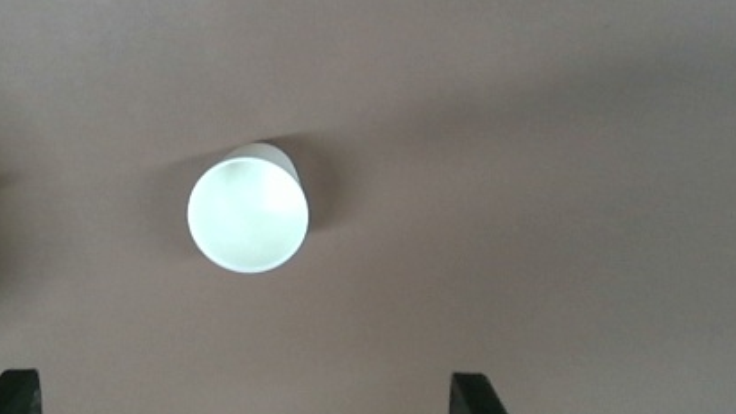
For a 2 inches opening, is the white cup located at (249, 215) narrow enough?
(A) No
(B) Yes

A

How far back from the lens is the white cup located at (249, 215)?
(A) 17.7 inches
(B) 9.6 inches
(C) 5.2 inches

A

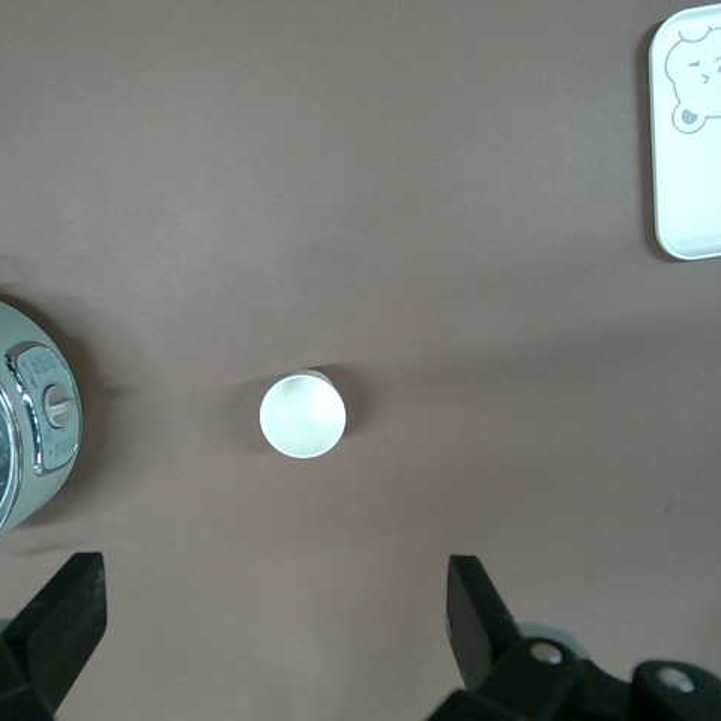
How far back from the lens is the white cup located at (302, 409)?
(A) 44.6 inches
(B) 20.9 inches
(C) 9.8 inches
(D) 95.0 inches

B

